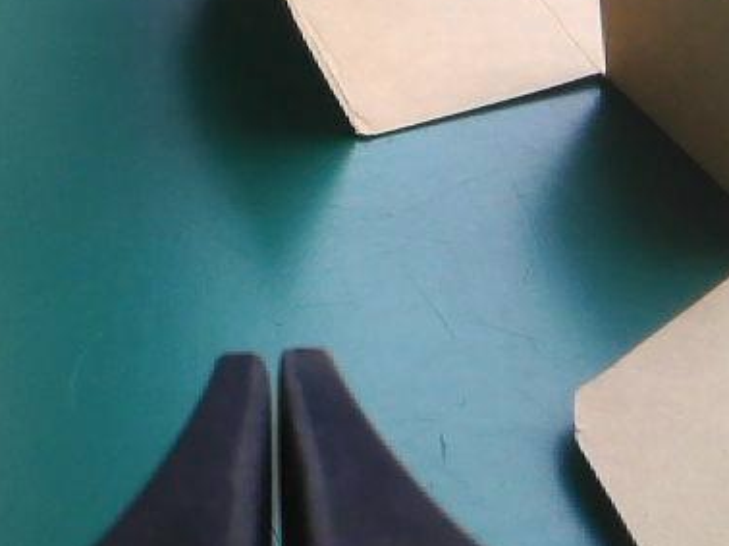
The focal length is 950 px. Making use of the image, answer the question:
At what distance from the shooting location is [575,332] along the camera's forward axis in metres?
0.319

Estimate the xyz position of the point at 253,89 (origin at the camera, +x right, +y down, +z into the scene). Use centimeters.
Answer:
(-4.5, -7.6, 38.7)

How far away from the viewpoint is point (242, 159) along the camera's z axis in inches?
14.31

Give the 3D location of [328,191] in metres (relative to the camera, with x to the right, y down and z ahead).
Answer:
(-0.013, -0.030, 0.354)

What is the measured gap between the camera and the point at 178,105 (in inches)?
15.00

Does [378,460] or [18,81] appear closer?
[378,460]

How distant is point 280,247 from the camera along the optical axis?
1.106 ft

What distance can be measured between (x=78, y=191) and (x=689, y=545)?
231mm

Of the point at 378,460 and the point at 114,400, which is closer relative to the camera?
the point at 378,460

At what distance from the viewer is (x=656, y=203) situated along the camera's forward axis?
35.3 cm

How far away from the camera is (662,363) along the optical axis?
313mm

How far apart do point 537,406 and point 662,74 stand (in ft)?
0.445

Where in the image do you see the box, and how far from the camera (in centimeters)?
(427, 6), 42.1 centimeters

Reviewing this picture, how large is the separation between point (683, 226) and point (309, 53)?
0.162 m

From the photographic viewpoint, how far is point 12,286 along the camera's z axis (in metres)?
0.324

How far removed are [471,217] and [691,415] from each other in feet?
0.313

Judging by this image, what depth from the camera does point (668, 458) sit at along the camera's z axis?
0.294 metres

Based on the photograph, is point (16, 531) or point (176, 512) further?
point (16, 531)
